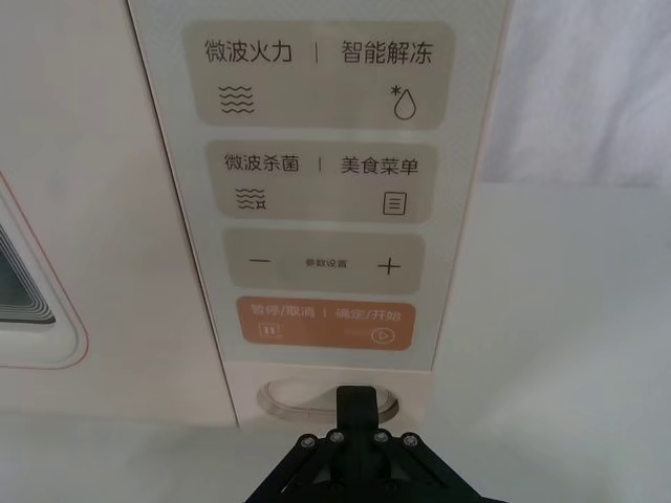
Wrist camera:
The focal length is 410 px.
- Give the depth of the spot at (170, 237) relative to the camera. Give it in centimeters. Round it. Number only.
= 12
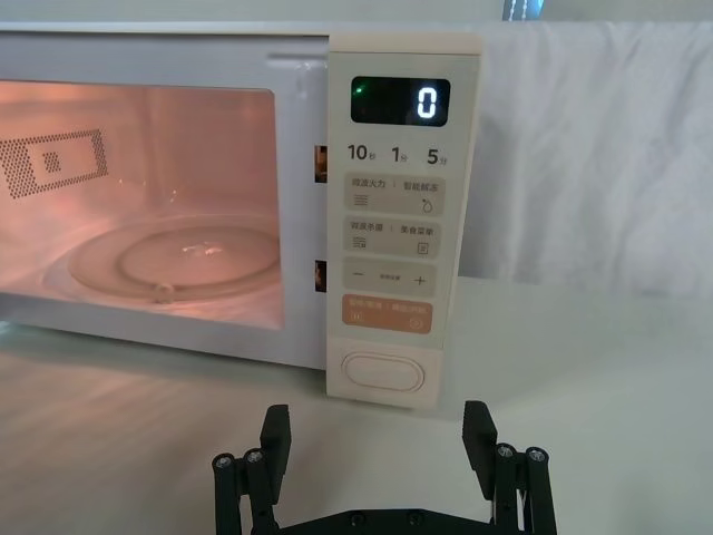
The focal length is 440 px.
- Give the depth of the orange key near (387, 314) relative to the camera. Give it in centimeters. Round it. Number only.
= 29
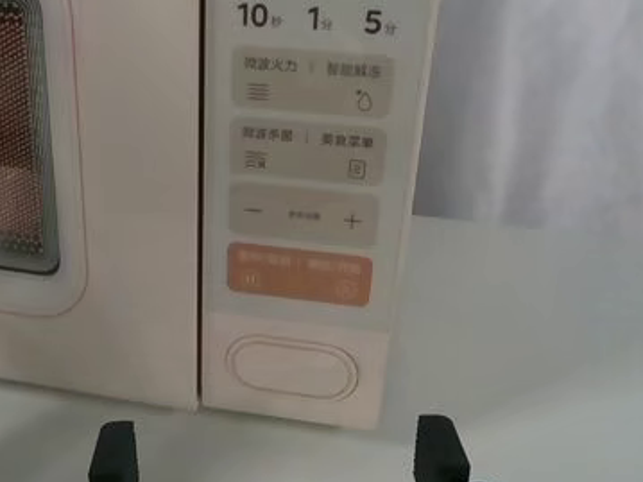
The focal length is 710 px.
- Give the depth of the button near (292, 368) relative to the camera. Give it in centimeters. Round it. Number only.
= 31
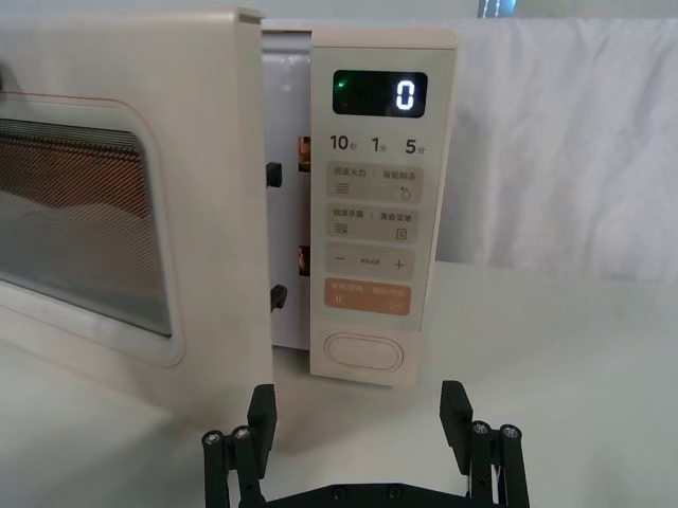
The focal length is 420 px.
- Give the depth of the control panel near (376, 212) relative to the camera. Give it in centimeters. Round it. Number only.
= 26
